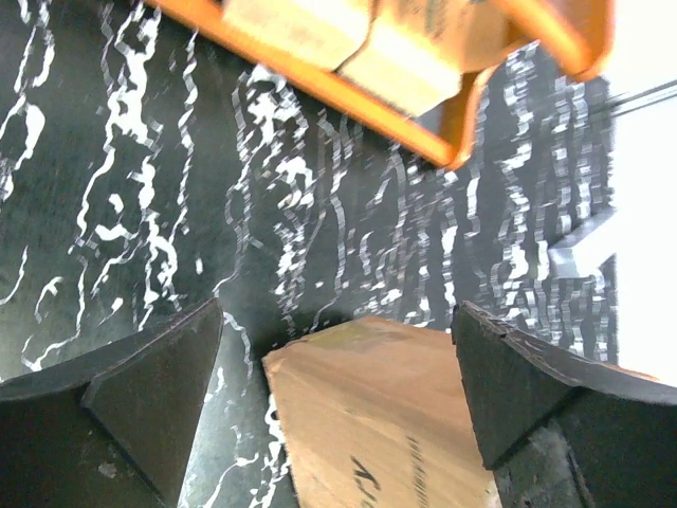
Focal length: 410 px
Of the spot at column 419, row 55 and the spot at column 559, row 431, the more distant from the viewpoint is the spot at column 419, row 55.
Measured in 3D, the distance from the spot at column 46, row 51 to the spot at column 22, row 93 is 3.3 centimetres.
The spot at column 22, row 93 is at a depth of 25.4 centimetres.
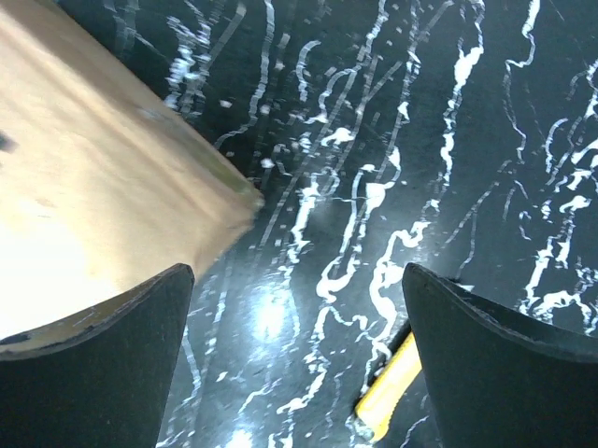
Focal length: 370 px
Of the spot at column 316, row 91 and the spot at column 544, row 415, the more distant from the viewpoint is the spot at column 316, row 91.
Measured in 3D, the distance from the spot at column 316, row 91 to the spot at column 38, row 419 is 23.3 centimetres.
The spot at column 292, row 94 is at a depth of 25.0 centimetres.
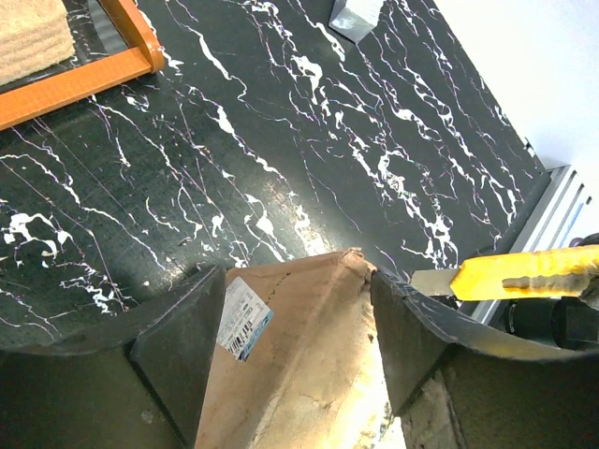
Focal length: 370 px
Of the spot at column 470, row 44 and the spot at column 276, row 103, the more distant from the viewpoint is the spot at column 470, row 44.
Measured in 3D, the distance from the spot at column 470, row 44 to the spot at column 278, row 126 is 36.5 centimetres.
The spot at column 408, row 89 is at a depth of 47.9 centimetres.
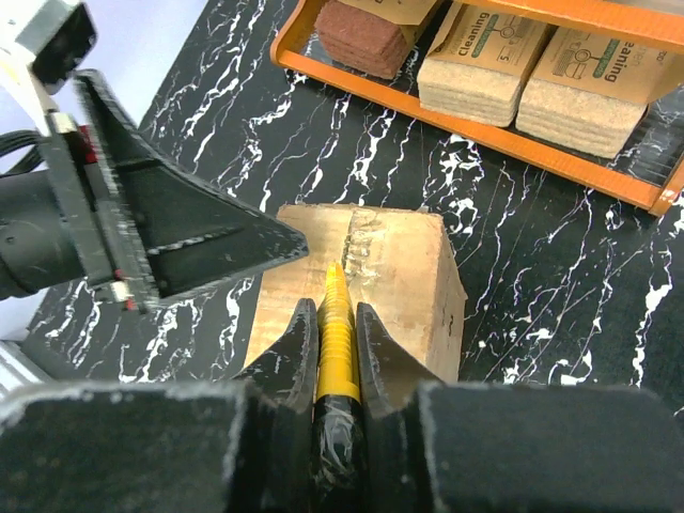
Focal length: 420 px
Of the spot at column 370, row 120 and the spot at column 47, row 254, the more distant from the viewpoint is the spot at column 370, row 120.
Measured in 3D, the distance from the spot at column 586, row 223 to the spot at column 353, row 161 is 26.1 centimetres.
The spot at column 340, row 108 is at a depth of 53.6 centimetres.
